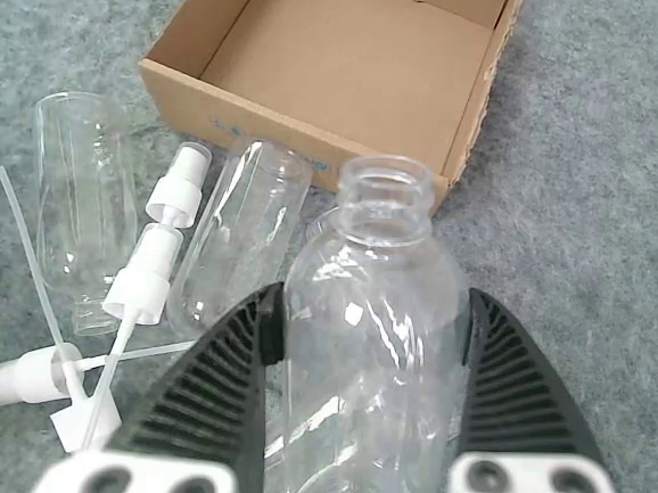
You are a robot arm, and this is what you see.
[request] Looking at the bottle located at (87, 211), how wide is it?
Options: 48mm | 81mm
[reply] 48mm
[request] Which of the cardboard box or the bottle located at (87, 211) is the shorter distance from the camera?
Options: the cardboard box | the bottle
[reply] the bottle
